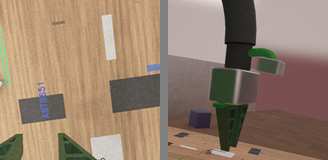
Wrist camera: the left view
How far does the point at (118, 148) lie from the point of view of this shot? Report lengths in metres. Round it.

0.22

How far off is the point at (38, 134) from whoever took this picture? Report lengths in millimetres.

208

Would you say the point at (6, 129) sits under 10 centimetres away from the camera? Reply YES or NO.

NO.

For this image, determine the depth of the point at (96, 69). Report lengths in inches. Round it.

8

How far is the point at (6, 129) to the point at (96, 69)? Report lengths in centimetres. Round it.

12

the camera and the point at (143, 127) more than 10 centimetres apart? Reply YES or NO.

YES.

